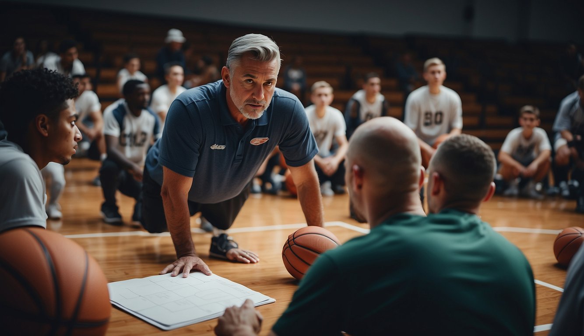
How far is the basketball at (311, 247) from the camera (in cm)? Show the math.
Opposite edges: (287, 271), (330, 231)
Actual size ~ 30.8 cm
Apparent size = sqrt((330 - 287)**2 + (271 - 231)**2) = 59 px
Focal length ~ 540 px
Distance = focal length * actual size / apparent size = 540 * 30.8 / 59 = 281.9 cm
